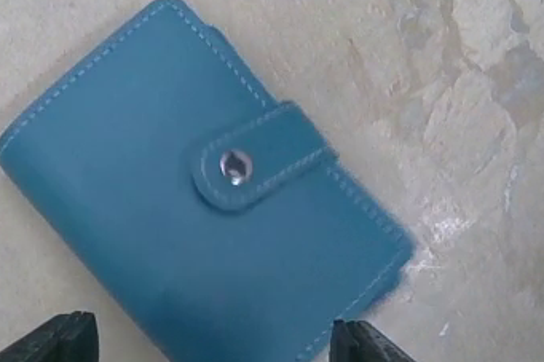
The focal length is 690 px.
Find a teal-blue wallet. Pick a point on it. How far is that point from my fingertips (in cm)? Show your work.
Where the fingertips would meet: at (212, 332), depth ≈ 14.8 cm
Teal-blue wallet: at (174, 168), depth ≈ 19.2 cm
Ahead = object depth - fingertip depth = 19.2 - 14.8 = 4.4 cm
Right of the fingertips ≈ -1.3 cm
Down from the fingertips ≈ -3.8 cm
Total distance = √(ahead² + right² + down²) = √(4.4² + (-1.3)² + (-3.8)²) = 6.0 cm
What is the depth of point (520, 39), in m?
0.247
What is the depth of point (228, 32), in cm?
22.6
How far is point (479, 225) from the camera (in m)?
0.242
